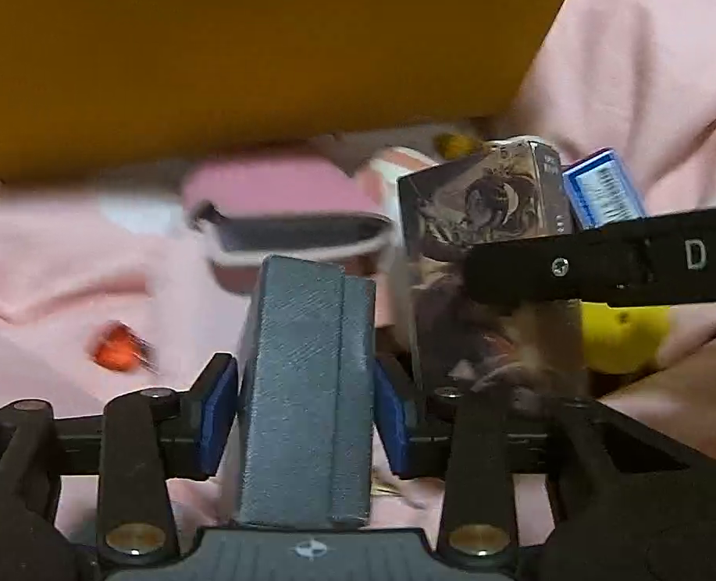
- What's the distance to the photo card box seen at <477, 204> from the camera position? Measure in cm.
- 18.7 centimeters
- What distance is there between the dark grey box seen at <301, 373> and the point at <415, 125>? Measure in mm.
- 229 millimeters
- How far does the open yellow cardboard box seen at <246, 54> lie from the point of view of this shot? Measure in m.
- 0.235 meters
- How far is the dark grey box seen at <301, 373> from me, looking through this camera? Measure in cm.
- 12.5 centimeters
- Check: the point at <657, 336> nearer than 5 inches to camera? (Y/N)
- N
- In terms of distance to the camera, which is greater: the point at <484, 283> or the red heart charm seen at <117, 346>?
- the red heart charm seen at <117, 346>
